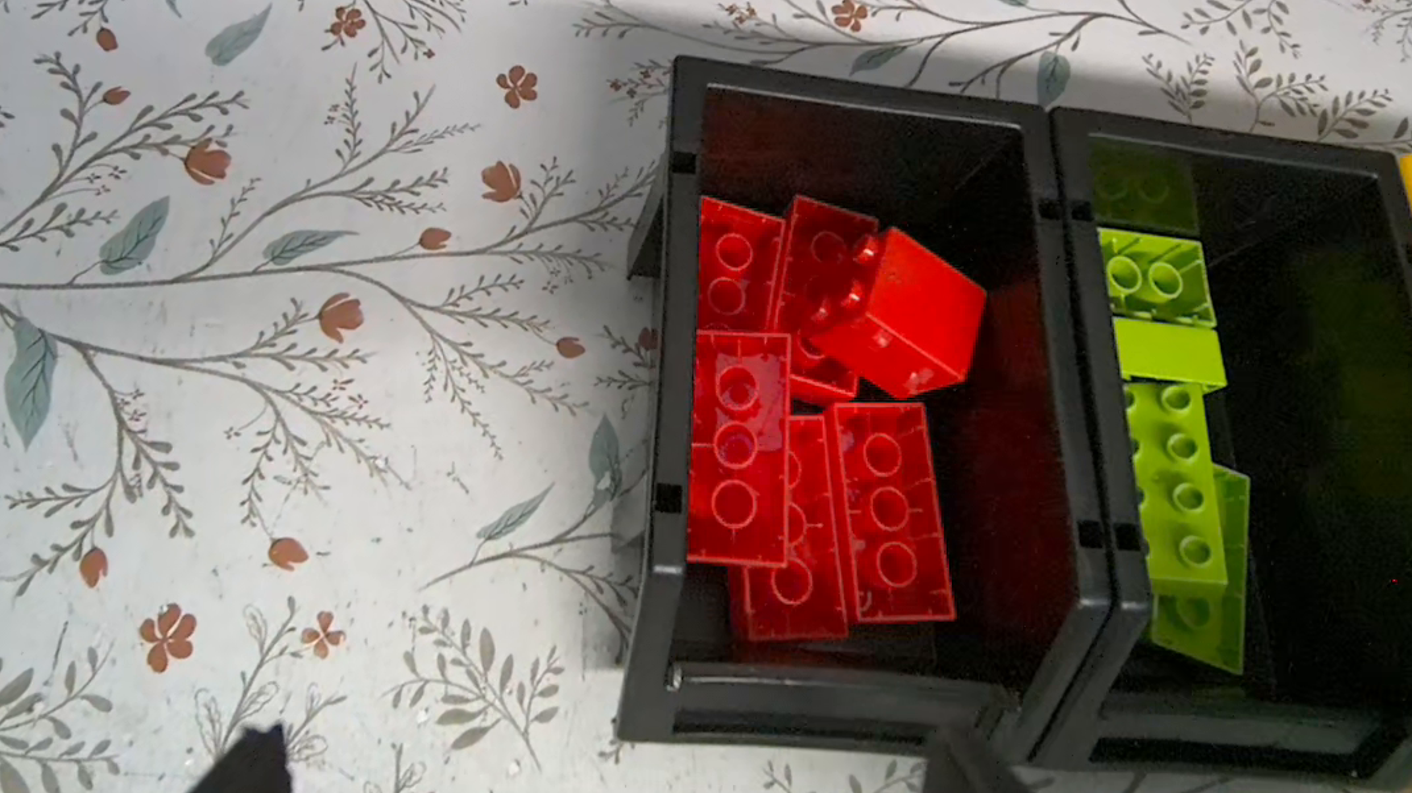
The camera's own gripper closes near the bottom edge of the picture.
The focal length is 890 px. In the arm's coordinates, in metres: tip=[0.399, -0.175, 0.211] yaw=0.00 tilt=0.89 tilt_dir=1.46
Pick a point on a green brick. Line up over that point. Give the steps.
Green brick: pixel (1150, 265)
Where the gripper would land: (519, 717)
Gap right in the picture: about 0.228 m
Gap up in the picture: about 0.141 m
Picture right, in the arm's axes = (cos(yaw), sin(yaw)) = (cos(0.00), sin(0.00)) = (1.000, 0.000)
Picture up, in the arm's axes = (-sin(yaw), cos(yaw)) = (0.000, 1.000)
Move = gap right * picture right + gap up * picture up = 0.228 * (1.000, 0.000) + 0.141 * (0.000, 1.000) = (0.228, 0.141) m
Target = tip + move = (0.399, -0.175) + (0.228, 0.141) = (0.627, -0.034) m
Distance to move = sqrt(0.228^2 + 0.141^2) = 0.268 m
Lined up before the move (within 0.02 m)? 0.268 >= 0.02, so no
